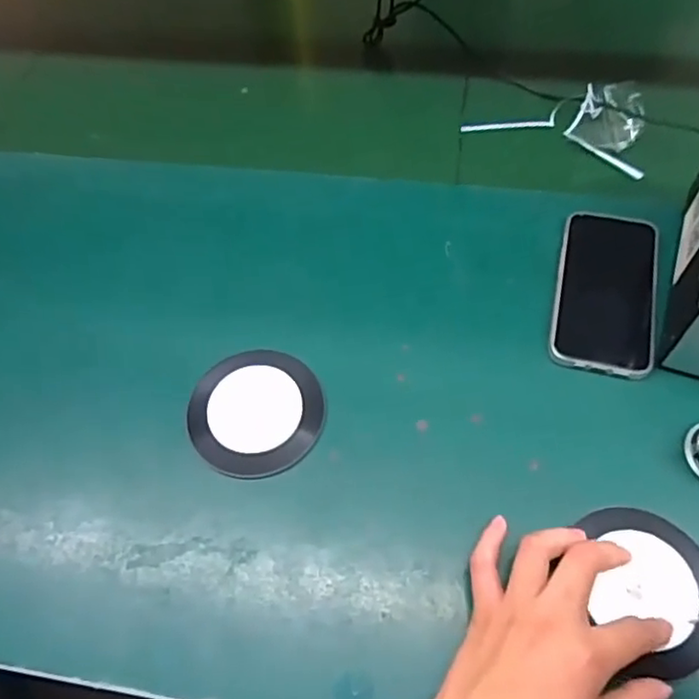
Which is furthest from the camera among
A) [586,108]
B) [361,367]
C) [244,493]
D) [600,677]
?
[586,108]

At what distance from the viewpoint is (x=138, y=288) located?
54.3 cm

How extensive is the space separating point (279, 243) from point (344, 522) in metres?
0.272

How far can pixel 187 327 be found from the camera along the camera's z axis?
526 millimetres

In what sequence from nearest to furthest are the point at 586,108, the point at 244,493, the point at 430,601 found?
the point at 430,601 → the point at 244,493 → the point at 586,108

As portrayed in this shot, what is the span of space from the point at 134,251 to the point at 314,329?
18.3 centimetres

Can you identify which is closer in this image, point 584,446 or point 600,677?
point 600,677

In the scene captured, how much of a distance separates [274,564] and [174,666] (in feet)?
0.273

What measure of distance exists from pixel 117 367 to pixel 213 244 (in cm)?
15.0

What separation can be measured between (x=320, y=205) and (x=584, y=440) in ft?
1.041

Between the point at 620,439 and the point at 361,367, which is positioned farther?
the point at 361,367

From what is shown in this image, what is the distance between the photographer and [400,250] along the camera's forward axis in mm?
552

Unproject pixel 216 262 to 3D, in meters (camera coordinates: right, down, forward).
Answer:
(-0.121, -0.079, 0.565)

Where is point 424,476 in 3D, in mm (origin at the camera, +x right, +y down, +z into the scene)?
(53, 89, 435)

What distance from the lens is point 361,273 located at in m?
0.551

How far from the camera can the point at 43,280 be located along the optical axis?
535mm

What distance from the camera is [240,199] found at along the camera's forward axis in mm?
601

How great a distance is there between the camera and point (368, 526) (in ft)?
1.376

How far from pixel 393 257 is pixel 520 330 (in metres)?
0.132

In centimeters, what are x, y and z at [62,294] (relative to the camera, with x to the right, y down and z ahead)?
(-24.5, -4.7, 53.0)

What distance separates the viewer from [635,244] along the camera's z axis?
50.9 centimetres

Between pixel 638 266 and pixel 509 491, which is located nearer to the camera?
pixel 509 491

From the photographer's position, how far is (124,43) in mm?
996
